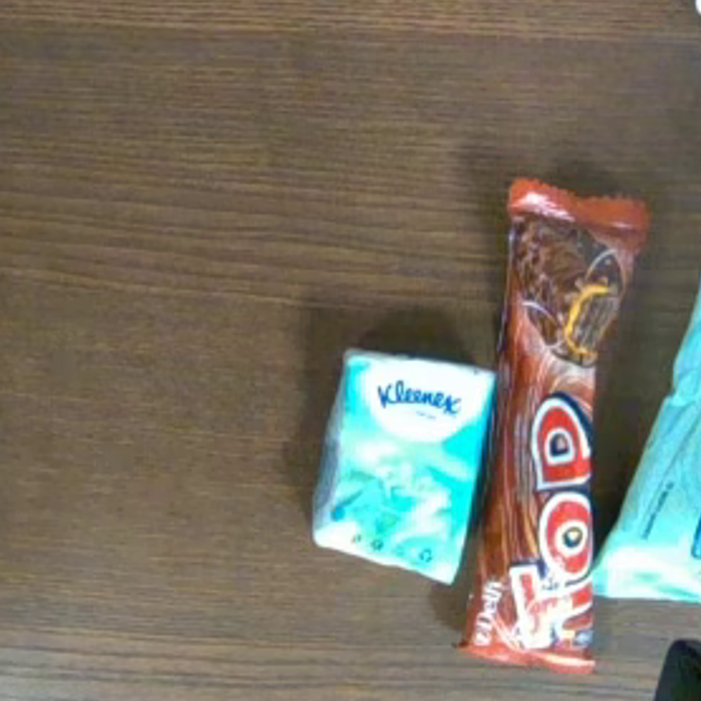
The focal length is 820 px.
[request] What's the 3D distance the small light-blue tissue packet located at [402, 455] to the long red-brown chocolate bar wrapper located at [576, 238]? Tell me briefly.
[reply] That's roughly 96 mm.
[request] How wide does the hand have to open to take the small light-blue tissue packet? Tell me briefly.
[reply] Looks like 54 mm.
[request] What's the distance from my viewpoint to the small light-blue tissue packet? Tell me briefly.
[reply] Its depth is about 287 mm.
